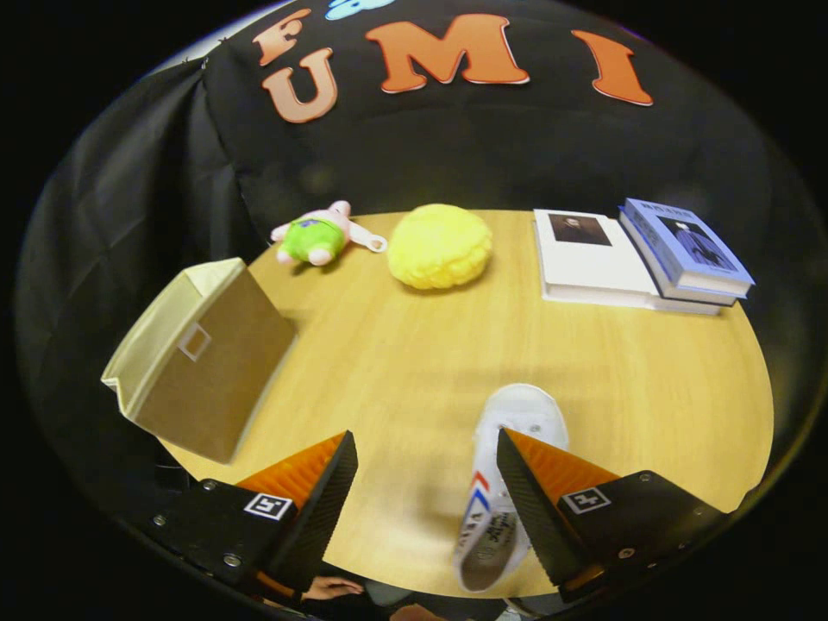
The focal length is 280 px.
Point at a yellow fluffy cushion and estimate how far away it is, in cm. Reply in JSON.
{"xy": [441, 242], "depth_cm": 35.8}
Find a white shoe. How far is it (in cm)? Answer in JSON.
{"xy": [522, 408], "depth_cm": 23.5}
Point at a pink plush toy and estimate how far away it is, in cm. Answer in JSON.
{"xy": [318, 234], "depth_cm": 49.8}
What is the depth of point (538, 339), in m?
0.329
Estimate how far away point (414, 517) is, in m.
0.214
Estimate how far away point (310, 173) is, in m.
0.756
